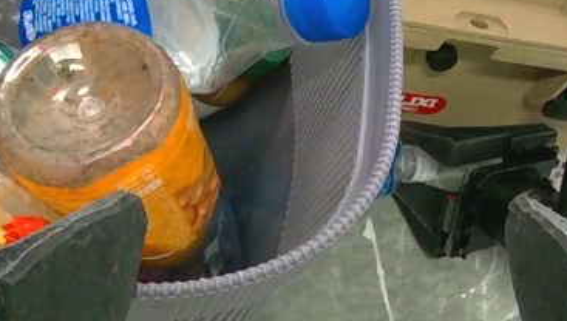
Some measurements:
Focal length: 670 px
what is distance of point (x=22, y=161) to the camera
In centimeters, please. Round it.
21cm

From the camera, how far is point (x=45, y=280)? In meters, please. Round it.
0.11m

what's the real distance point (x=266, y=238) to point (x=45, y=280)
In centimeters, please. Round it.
20cm

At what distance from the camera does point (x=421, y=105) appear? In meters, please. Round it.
0.55m

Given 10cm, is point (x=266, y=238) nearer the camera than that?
No

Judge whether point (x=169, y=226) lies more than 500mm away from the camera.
No

